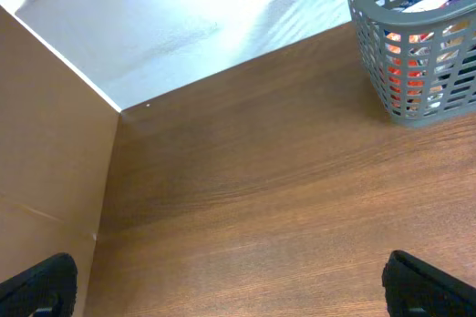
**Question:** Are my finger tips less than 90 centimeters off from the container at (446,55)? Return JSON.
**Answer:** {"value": true}

